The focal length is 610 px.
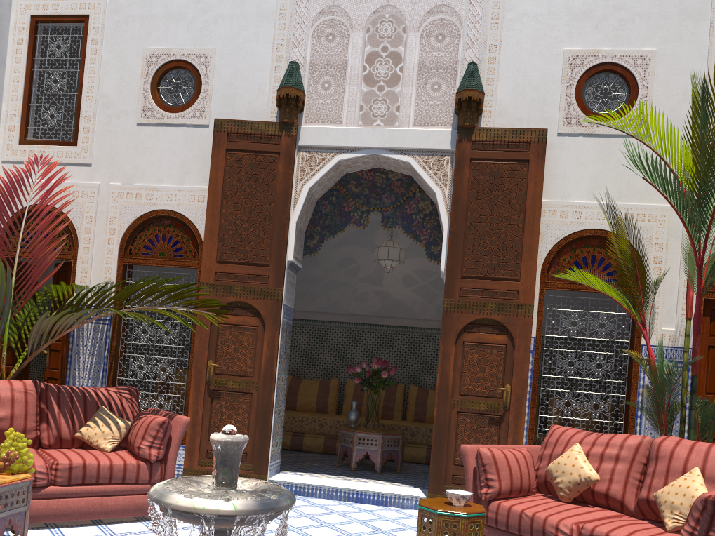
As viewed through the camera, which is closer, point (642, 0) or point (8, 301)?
point (8, 301)

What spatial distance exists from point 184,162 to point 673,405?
3528 mm

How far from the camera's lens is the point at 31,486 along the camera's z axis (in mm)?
2409

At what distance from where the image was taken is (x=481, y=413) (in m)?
3.86

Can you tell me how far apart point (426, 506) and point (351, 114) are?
284 centimetres

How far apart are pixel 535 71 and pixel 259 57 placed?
1.89 meters

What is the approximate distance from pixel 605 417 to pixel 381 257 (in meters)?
2.63

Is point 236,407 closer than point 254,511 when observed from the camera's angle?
No

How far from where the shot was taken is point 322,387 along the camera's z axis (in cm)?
617

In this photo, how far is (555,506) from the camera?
8.79 ft

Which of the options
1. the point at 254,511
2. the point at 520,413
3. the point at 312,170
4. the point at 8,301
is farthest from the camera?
the point at 312,170

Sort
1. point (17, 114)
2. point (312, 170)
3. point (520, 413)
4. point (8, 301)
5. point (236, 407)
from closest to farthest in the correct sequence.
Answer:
point (8, 301)
point (520, 413)
point (236, 407)
point (312, 170)
point (17, 114)

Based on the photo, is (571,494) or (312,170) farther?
(312,170)

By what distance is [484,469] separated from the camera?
2.82 m

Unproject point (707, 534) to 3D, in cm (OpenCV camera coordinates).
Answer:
(121, 91, 200)

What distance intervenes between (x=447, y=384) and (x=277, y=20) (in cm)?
280

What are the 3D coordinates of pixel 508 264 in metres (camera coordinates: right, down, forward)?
(0.97, -0.02, 4.00)

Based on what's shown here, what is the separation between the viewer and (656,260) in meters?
3.93

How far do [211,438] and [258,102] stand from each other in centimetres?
331

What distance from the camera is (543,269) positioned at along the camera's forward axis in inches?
159

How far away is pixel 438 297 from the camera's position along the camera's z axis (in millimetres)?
6399

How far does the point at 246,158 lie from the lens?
437 centimetres

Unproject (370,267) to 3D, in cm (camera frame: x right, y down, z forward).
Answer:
(13, 0, 656)
